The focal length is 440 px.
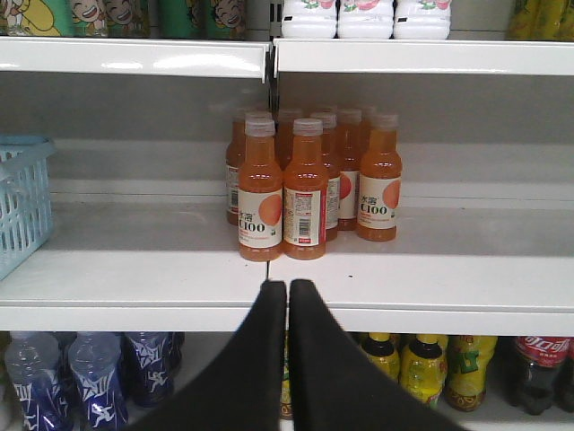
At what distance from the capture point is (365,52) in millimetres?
423

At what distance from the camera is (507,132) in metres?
0.810

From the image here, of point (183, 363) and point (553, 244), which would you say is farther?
point (183, 363)

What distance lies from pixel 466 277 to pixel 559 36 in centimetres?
35.6

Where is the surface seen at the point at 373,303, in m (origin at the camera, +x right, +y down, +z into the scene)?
(0.105, 0.122, 0.536)

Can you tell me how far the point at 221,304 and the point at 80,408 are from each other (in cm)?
35.1

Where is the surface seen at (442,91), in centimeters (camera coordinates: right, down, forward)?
(27.6, -19.6, 78.7)

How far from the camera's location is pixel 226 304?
532 millimetres

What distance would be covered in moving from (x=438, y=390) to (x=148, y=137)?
0.631 m

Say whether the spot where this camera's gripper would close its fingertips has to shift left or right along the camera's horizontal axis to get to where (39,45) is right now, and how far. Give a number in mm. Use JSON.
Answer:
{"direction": "left", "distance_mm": 228}

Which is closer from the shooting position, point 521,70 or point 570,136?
point 521,70

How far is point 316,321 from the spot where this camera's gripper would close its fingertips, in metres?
0.028

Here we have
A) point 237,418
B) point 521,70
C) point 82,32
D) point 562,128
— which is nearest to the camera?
point 237,418

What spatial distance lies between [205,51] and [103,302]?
0.314 metres

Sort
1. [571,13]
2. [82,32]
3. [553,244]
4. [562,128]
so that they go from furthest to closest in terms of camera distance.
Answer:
[562,128]
[553,244]
[571,13]
[82,32]

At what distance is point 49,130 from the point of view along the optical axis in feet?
2.647

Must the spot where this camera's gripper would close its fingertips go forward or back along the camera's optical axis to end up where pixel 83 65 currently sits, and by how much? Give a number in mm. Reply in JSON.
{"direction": "forward", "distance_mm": 302}

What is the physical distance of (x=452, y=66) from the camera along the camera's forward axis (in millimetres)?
427

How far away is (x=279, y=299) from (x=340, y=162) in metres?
0.590

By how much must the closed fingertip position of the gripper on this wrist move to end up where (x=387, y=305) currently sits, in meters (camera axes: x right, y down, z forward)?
(0.121, 0.094, 0.415)

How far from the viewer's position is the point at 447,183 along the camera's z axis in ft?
2.758

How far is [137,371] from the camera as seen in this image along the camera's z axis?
719 millimetres

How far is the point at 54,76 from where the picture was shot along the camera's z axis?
0.774m

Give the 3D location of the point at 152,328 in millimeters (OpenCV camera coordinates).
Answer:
(-156, 148, 528)

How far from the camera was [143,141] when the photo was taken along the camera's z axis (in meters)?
0.814

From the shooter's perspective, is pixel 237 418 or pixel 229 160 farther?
pixel 229 160
